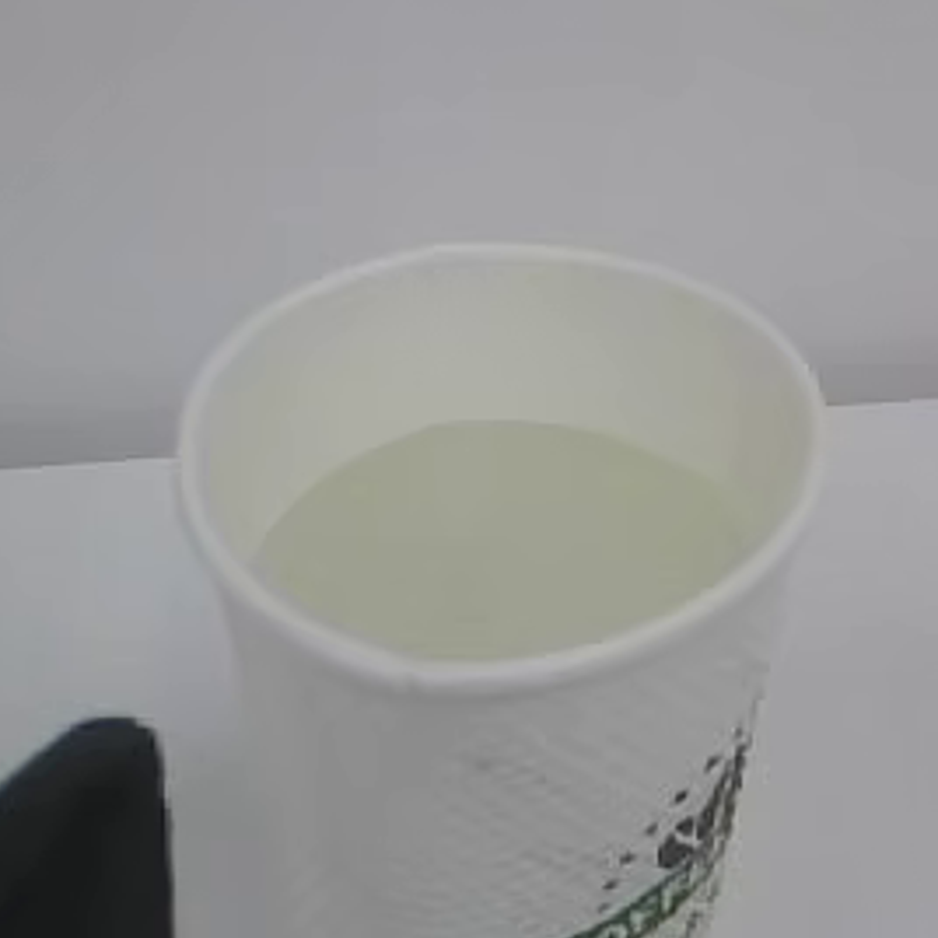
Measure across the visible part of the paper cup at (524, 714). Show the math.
Real span ≈ 6.6 cm
Endpoints: (232, 643), (742, 767)
Span in the image = √((742 - 232)² + (767 - 643)²) = 525 px
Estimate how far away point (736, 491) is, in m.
0.23
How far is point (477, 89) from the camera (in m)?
0.38
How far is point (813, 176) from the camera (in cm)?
40.5
